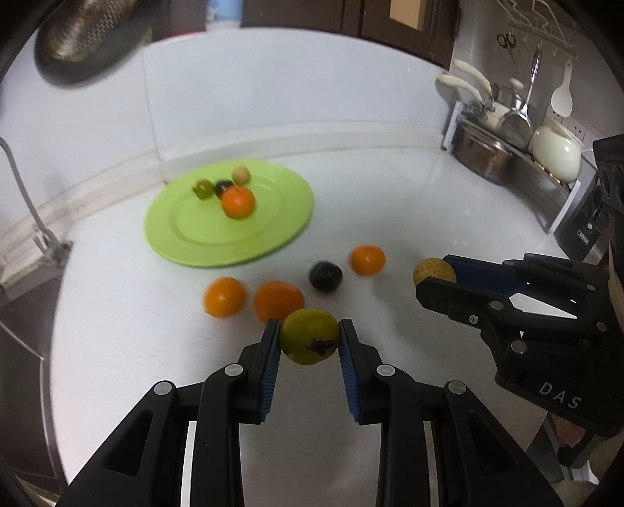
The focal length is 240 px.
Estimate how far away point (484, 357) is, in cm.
17.8
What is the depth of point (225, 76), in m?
0.267
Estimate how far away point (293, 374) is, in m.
0.169
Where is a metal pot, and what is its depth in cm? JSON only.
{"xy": [479, 152], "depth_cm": 44.6}
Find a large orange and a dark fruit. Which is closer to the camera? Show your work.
Large orange: pixel (276, 300), depth ≈ 17.5 cm
Dark fruit: pixel (326, 275), depth ≈ 20.5 cm
Depths: 17.5 < 20.5
Closer to the camera: large orange
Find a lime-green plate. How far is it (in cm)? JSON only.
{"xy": [189, 231], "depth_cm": 25.5}
